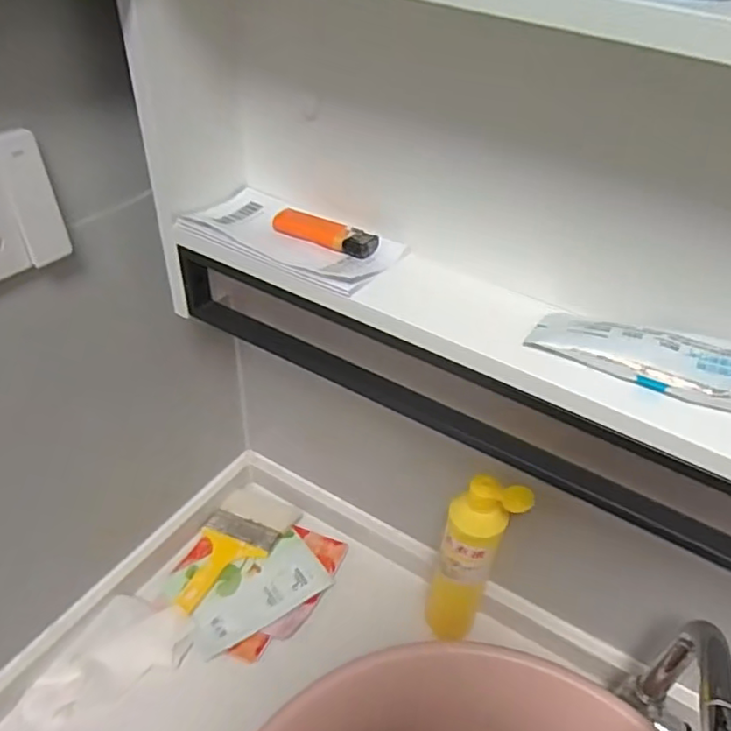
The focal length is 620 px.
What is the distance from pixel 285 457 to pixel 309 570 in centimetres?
17.3

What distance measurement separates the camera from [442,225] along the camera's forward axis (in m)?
0.557

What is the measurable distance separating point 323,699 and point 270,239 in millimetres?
393

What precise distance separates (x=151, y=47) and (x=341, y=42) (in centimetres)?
13.6

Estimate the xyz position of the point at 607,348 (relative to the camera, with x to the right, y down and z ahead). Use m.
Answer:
(0.149, -0.010, 0.373)

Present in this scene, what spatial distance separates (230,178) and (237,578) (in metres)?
0.426

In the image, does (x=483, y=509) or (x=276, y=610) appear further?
(x=276, y=610)

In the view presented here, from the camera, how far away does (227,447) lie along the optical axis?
759 mm

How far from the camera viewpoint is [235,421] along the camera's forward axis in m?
0.752

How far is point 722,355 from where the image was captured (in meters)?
0.356

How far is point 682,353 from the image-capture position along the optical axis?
1.188 ft

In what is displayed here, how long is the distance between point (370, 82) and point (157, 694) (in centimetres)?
59.3

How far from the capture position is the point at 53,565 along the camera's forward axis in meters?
0.660

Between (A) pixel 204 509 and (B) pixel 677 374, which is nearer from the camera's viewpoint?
(B) pixel 677 374

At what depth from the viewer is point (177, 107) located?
45.9 cm

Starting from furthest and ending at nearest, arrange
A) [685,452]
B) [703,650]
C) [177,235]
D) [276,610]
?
1. [276,610]
2. [177,235]
3. [703,650]
4. [685,452]

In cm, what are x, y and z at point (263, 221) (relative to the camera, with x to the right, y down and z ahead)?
(-8.1, -11.5, 50.8)

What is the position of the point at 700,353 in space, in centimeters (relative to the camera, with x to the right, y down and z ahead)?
(20.1, -0.7, 36.0)

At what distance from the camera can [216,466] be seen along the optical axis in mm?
755

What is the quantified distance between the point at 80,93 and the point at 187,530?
473 millimetres

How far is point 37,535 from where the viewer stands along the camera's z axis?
25.34 inches

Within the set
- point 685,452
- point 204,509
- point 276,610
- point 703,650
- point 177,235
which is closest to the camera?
point 685,452

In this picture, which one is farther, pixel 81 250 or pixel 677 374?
pixel 81 250
